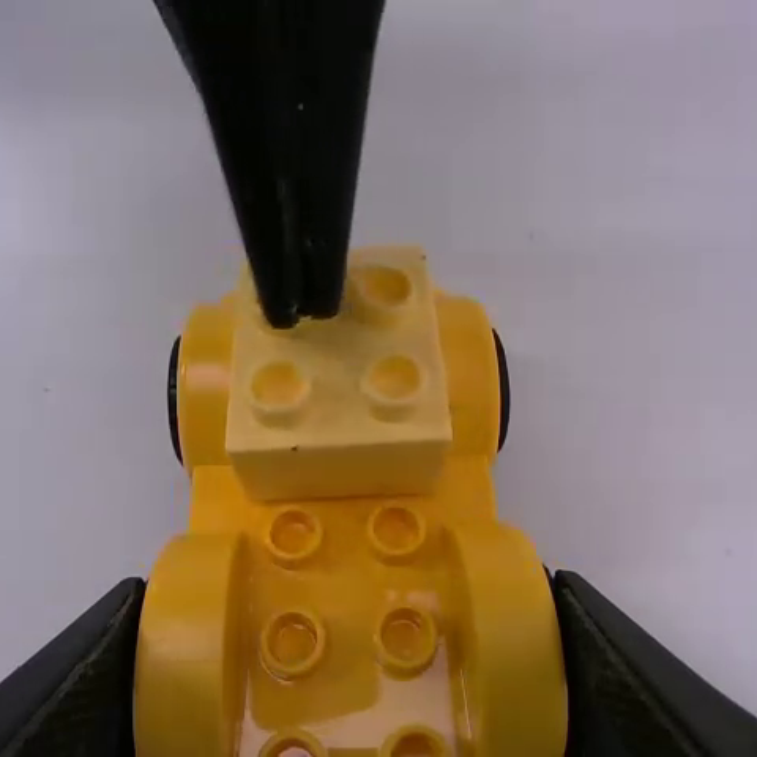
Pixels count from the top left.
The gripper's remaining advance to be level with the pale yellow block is 1.2 cm.
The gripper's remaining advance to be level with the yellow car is 0.7 cm.
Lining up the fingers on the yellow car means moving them 0.1 cm to the left and 1.6 cm up.
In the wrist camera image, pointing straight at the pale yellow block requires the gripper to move up.
